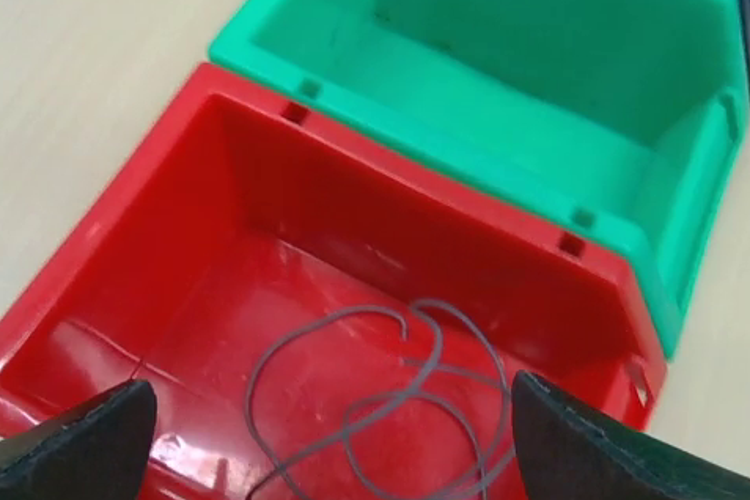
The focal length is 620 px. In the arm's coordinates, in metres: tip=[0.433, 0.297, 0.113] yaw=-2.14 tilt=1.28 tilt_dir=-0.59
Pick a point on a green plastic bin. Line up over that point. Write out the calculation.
Green plastic bin: pixel (560, 69)
Spot straight below the gripper: (323, 455)
Offset right in the picture ≈ 0.101 m
Offset up in the picture ≈ 0.158 m
Picture right, in the arm's axes = (cos(yaw), sin(yaw)) = (cos(-2.14), sin(-2.14)) = (-0.539, -0.842)
Picture up, in the arm's axes = (-sin(yaw), cos(yaw)) = (0.842, -0.539)
Move = offset right * picture right + offset up * picture up = 0.101 * (-0.539, -0.842) + 0.158 * (0.842, -0.539) = (0.079, -0.170) m
New position = tip + move = (0.433, 0.297) + (0.079, -0.170) = (0.512, 0.127) m
Length of the move = sqrt(0.079^2 + (-0.170)^2) = 0.187 m
Lined up before the move (within 0.02 m)? 0.187 >= 0.02, so no
